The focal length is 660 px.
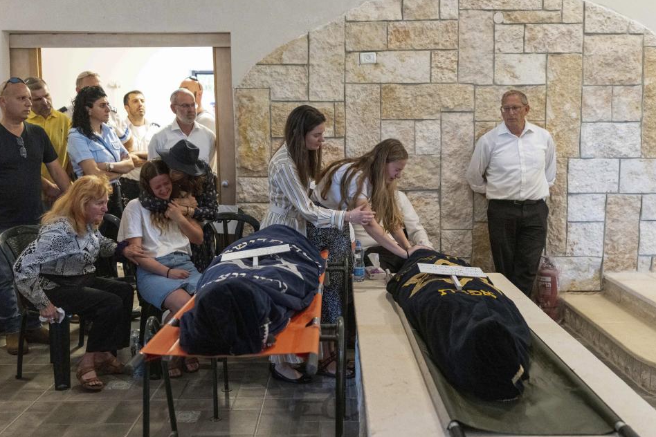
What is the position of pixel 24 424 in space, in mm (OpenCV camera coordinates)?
(-1339, 911, 2896)

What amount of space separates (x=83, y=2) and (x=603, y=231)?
3923 mm

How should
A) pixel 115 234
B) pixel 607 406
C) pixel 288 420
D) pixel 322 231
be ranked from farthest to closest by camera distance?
pixel 115 234 → pixel 322 231 → pixel 288 420 → pixel 607 406

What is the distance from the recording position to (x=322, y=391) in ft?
10.6

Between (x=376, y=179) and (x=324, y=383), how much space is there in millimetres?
1114

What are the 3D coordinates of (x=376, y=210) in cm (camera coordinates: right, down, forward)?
(27, -4, 361)

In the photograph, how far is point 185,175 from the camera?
353 centimetres

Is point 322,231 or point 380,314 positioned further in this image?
point 322,231

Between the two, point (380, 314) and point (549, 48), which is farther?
point (549, 48)

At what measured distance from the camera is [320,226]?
324cm

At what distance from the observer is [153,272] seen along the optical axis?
338cm

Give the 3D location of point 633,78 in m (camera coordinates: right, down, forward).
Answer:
(2.09, -0.96, 4.50)

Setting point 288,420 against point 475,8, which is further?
point 475,8

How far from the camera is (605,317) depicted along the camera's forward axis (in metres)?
4.10

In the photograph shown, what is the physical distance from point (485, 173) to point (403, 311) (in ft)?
6.32

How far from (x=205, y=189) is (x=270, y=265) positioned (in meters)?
1.27

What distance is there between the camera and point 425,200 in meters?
4.61

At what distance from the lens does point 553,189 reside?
4.59m

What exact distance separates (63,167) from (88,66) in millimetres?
804

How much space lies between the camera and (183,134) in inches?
172

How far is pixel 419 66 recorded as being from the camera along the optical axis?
14.7 ft

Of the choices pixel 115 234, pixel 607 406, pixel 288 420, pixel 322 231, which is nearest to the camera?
pixel 607 406

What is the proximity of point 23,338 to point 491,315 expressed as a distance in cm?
251
